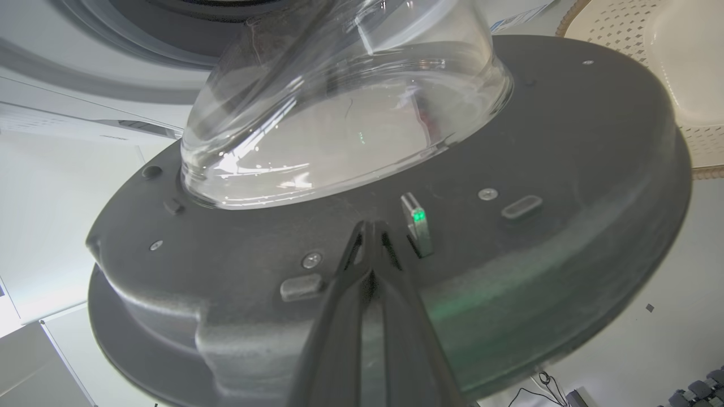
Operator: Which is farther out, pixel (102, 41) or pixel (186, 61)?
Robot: pixel (186, 61)
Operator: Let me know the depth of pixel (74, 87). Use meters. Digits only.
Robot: 0.240
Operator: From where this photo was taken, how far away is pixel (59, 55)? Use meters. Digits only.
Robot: 0.205
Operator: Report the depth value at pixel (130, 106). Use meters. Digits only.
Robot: 0.306
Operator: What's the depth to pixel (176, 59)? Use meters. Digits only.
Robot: 0.276
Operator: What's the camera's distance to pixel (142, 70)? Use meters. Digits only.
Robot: 0.267
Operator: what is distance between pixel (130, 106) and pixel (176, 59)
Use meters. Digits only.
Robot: 0.087
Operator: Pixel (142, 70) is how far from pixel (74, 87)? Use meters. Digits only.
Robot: 0.059
